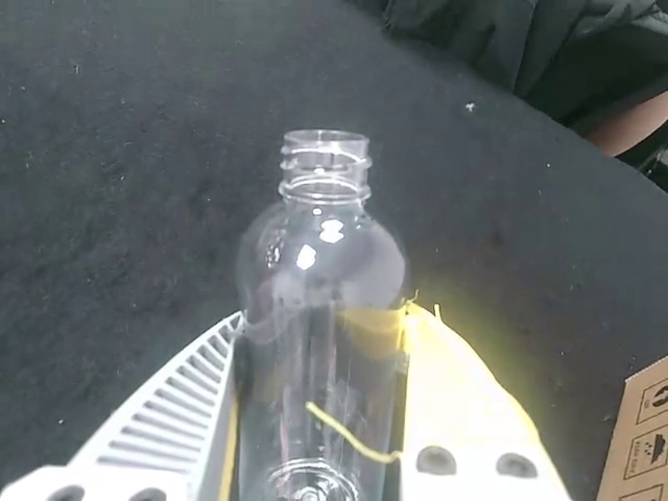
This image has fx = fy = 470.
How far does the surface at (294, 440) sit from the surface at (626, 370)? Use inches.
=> 8.9 in
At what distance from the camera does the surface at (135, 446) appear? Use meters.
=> 0.083 m
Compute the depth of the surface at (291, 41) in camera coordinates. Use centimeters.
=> 37.4 cm
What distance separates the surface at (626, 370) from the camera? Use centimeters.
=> 25.6 cm
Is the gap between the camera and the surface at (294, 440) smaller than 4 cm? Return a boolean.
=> False
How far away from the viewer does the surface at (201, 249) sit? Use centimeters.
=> 23.3 cm
